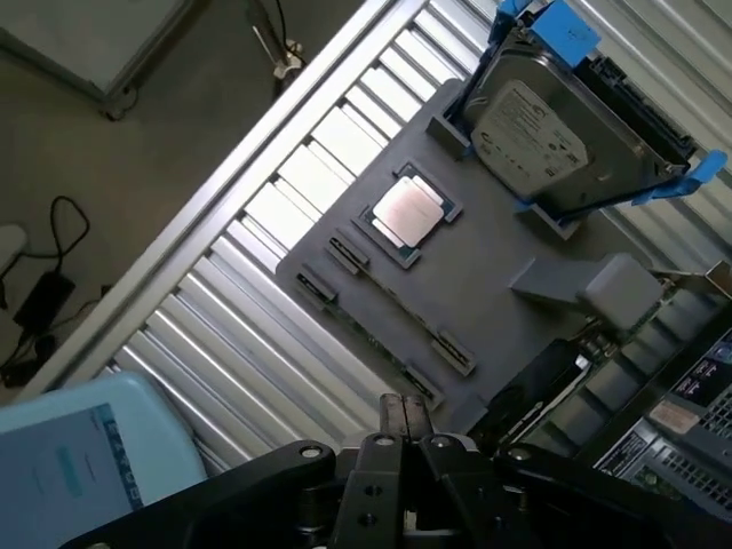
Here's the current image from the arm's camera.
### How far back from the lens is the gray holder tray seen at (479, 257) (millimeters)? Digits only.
346

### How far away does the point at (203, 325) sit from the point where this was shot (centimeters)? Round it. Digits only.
36

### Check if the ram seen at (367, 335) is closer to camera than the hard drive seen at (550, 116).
no

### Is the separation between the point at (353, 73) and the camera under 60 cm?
yes

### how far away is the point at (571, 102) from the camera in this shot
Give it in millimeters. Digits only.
205

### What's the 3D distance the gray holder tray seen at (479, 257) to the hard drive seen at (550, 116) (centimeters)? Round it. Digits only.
14

